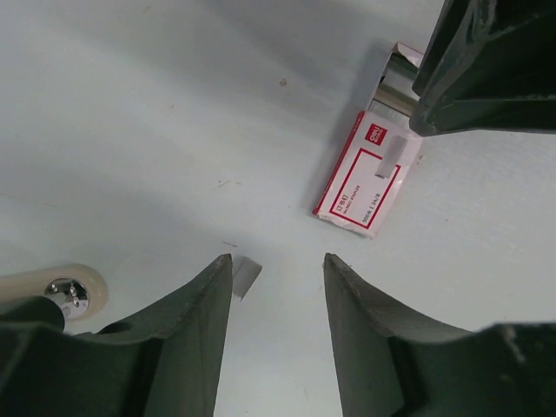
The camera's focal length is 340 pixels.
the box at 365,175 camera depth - 7.8 inches
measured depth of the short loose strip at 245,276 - 8.7 inches
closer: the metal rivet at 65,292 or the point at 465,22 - The point at 465,22
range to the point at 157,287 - 8.8 inches
